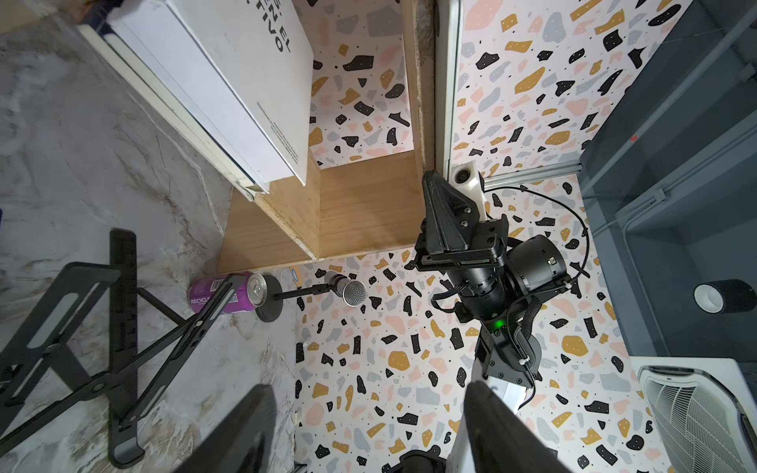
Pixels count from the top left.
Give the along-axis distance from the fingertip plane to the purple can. 0.296m
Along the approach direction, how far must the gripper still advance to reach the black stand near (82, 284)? 0.091m
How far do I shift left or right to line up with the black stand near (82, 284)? 0.202m to the left
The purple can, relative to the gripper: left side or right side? Left
